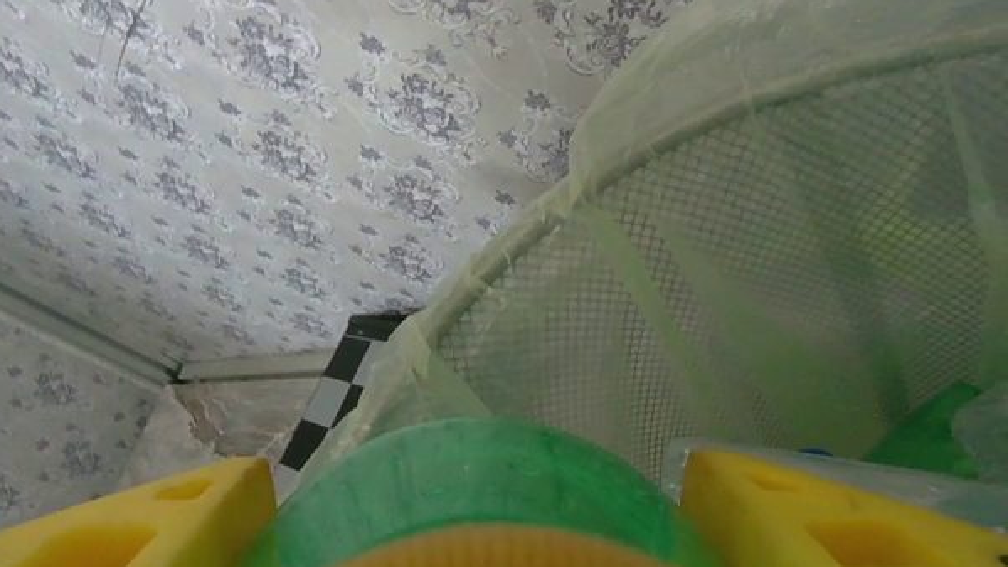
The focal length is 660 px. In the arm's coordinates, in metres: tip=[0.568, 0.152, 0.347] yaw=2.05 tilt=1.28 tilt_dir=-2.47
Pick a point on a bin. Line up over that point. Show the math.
Bin: at (739, 290)
Where the gripper would land: (479, 486)
Error right in the image ~ 0.033 m
Error up in the image ~ 0.097 m
Image right, in the arm's axes = (cos(yaw), sin(yaw)) = (cos(2.05), sin(2.05)) = (-0.461, 0.887)
Image up, in the arm's axes = (-sin(yaw), cos(yaw)) = (-0.887, -0.461)
Move = error right * image right + error up * image up = 0.033 * (-0.461, 0.887) + 0.097 * (-0.887, -0.461) = (-0.101, -0.015) m
Goal = tip + move = (0.568, 0.152) + (-0.101, -0.015) = (0.467, 0.137) m
Length of the move = sqrt((-0.101)**2 + (-0.015)**2) = 0.102 m
Lined up already (within 0.02 m)? 0.102 >= 0.02, so no
